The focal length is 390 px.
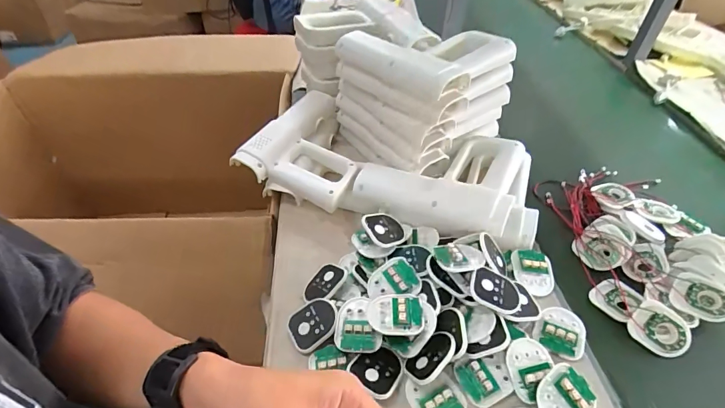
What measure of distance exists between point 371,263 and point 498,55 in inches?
13.45

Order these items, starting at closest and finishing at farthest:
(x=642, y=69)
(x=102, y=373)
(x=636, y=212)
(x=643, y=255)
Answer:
1. (x=102, y=373)
2. (x=643, y=255)
3. (x=636, y=212)
4. (x=642, y=69)

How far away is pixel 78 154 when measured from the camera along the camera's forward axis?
3.427ft

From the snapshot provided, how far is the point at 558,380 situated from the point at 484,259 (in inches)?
5.36

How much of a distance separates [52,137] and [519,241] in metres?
1.134

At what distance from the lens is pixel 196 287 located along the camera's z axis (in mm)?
596

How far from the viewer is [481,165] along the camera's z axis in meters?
0.628

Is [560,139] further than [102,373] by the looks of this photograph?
Yes

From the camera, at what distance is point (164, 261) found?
1.930 ft

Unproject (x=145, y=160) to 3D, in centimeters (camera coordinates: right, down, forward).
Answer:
(-60.6, -12.2, 110.4)

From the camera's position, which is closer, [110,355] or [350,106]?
[110,355]

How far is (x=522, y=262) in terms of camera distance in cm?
47.0

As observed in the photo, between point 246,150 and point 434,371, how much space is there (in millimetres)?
386

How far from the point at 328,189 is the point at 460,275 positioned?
0.207 meters

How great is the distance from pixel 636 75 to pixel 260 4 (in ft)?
4.829

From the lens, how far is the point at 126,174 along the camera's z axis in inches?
43.27

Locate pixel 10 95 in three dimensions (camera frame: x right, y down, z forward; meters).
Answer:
(-0.833, -0.256, 0.934)

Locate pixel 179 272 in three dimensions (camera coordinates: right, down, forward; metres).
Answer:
(-0.274, 0.102, 0.592)

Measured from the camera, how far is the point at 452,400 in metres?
0.378

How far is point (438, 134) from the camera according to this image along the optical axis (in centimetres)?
55.8

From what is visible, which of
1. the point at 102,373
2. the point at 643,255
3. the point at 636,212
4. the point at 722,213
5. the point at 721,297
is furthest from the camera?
the point at 722,213

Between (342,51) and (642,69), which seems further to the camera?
(642,69)

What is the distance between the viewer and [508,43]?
54.9 cm
